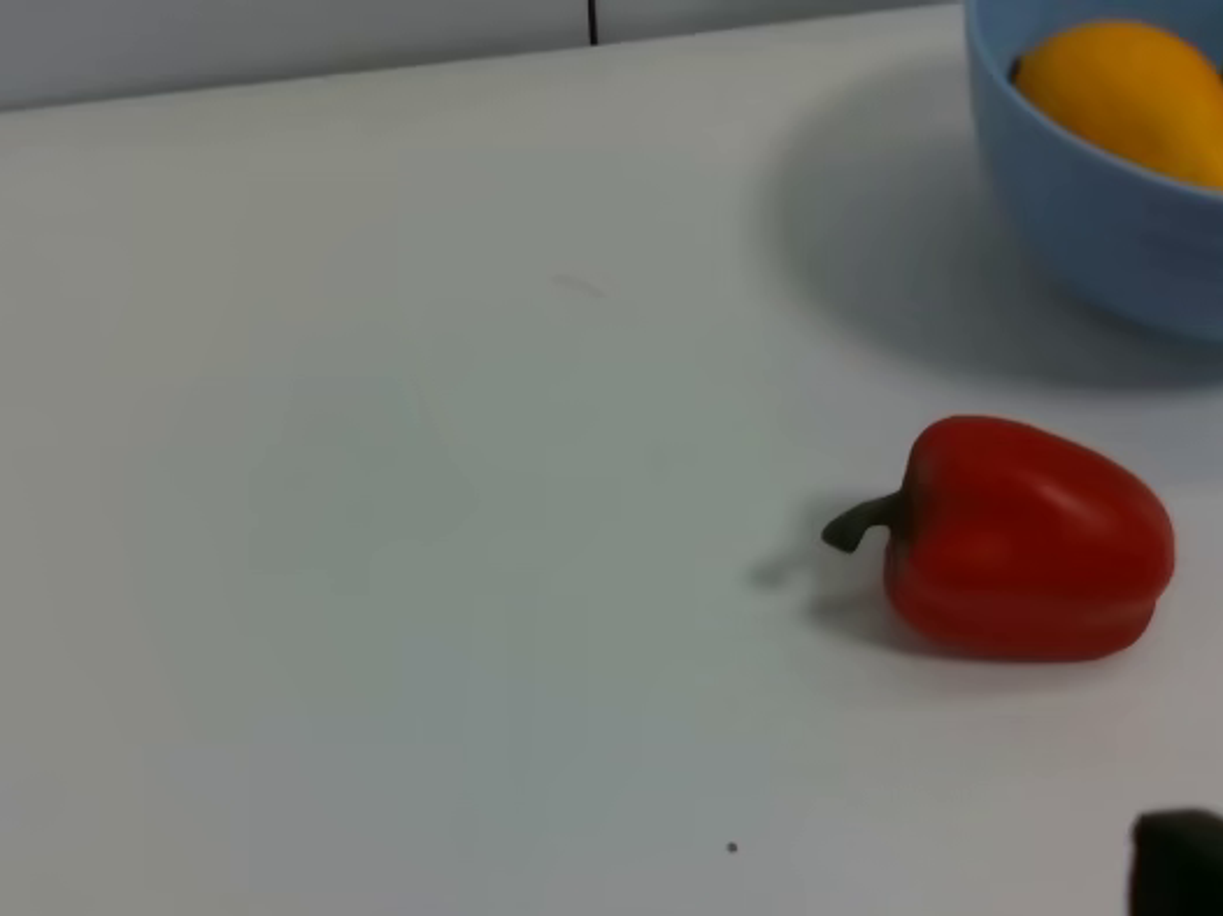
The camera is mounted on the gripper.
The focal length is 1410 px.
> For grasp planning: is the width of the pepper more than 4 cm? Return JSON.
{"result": true}
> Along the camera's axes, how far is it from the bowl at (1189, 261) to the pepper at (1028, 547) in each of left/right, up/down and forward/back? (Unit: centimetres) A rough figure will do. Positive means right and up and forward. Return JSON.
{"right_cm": -6, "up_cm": -9, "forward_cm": -4}
